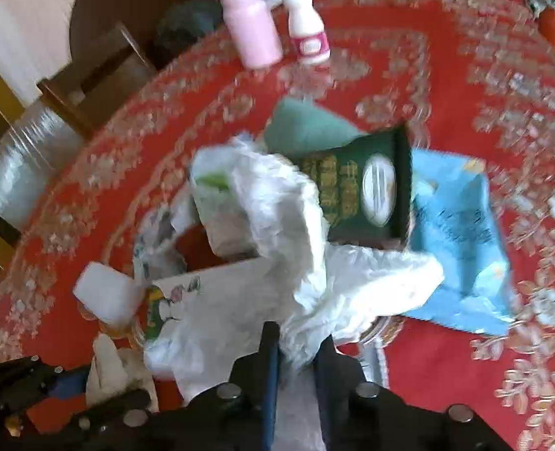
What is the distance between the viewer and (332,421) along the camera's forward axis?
0.065 metres

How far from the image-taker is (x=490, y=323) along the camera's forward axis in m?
0.129

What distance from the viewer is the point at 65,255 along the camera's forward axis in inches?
11.91

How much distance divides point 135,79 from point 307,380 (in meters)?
1.102

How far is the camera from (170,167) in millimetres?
326

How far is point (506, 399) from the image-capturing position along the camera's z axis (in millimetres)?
109

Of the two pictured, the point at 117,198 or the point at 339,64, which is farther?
the point at 339,64

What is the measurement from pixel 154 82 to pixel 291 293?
0.641m

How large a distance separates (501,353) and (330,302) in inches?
4.49

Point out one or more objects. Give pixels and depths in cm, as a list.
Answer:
- blue packet (459,251): 14.8 cm
- small white bottle (309,29): 35.6 cm
- green carton (361,192): 12.9 cm
- white plastic bag (287,251): 12.6 cm
- pink bottle (252,24): 37.5 cm

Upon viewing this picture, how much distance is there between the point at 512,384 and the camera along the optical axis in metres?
0.112

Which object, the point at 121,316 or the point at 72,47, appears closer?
the point at 121,316

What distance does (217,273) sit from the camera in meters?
0.165

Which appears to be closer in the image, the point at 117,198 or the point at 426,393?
the point at 426,393

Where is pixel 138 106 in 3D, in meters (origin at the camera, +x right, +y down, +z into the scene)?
(-0.268, -0.234, 0.512)

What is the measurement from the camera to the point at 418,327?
0.152 metres

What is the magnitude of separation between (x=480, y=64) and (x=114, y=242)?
0.506 meters

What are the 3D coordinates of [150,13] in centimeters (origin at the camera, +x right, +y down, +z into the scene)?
(-53.1, -90.2, 96.1)
